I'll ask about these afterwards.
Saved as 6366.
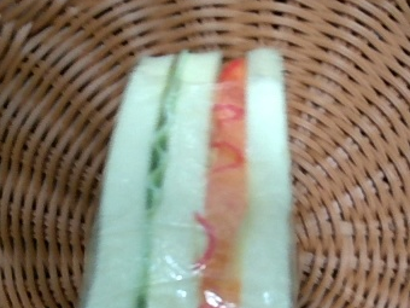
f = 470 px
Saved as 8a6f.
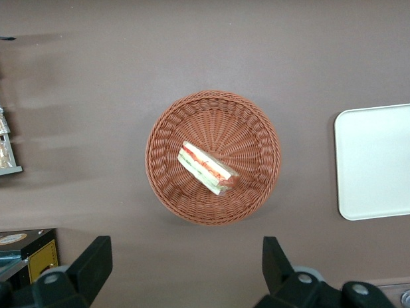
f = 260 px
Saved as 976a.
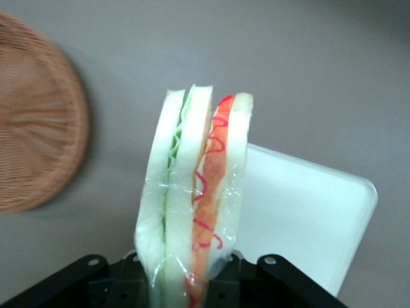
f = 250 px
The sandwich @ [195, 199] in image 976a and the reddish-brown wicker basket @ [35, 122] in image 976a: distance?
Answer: 0.399 meters
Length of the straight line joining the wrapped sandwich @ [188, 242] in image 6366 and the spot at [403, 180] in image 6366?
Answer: 0.107 meters
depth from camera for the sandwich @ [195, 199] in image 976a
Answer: 0.110 meters
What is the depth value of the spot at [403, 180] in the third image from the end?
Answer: 0.179 meters
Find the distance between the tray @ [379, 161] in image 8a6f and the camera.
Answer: 0.608 meters
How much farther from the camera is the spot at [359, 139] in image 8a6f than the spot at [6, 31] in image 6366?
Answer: 0.431 meters
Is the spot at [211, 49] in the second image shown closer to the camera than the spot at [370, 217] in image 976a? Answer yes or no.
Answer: no
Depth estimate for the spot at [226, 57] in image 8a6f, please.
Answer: 0.590 meters
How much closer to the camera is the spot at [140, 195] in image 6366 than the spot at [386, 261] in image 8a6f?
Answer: 0.513 meters
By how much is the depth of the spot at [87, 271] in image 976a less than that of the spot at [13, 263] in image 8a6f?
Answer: 0.392 meters
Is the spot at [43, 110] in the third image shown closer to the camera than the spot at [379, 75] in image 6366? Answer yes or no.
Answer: no
